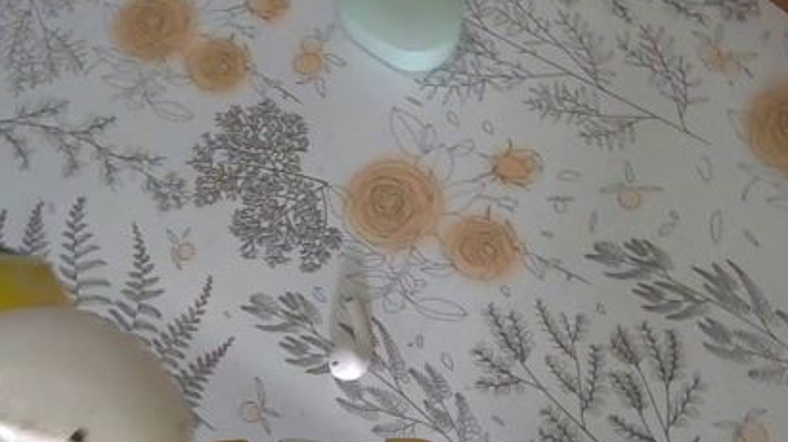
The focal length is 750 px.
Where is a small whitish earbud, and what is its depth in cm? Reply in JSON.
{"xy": [352, 354], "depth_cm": 30.0}
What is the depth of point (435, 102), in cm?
33.4
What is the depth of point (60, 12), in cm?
37.4
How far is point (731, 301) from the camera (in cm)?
29.1
